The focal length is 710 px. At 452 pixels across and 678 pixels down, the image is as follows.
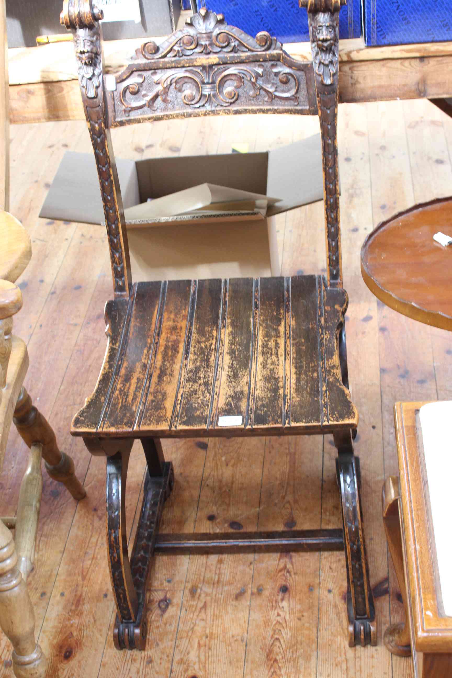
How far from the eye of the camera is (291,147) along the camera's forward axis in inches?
79.2

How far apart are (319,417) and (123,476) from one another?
39cm

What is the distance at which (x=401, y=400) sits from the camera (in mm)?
1880

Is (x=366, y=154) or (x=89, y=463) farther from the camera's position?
(x=366, y=154)

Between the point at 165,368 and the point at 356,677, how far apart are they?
68 cm

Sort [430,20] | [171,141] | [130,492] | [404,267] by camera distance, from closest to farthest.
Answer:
[404,267]
[430,20]
[130,492]
[171,141]

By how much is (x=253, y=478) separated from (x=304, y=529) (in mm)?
250

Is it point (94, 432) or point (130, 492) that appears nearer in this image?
point (94, 432)

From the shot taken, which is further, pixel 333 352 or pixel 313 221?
pixel 313 221

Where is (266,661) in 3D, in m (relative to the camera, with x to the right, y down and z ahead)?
(0.08, 0.63, 1.38)

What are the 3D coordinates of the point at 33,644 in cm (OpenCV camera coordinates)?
(-32, 51, 119)

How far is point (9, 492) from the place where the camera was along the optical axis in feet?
5.83

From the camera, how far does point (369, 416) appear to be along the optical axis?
186cm

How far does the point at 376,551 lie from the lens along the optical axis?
1550 millimetres

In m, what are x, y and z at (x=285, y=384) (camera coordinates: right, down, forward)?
(0.11, 0.08, 1.27)

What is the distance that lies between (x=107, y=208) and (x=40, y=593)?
84 centimetres

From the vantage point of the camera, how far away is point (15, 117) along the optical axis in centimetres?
163

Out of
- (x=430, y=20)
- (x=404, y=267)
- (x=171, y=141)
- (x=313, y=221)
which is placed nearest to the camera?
(x=404, y=267)

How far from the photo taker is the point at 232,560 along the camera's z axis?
5.21 ft

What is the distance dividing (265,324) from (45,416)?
834mm

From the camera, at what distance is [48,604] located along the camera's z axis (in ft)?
4.99

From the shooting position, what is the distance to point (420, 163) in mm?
2855

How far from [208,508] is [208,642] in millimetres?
340
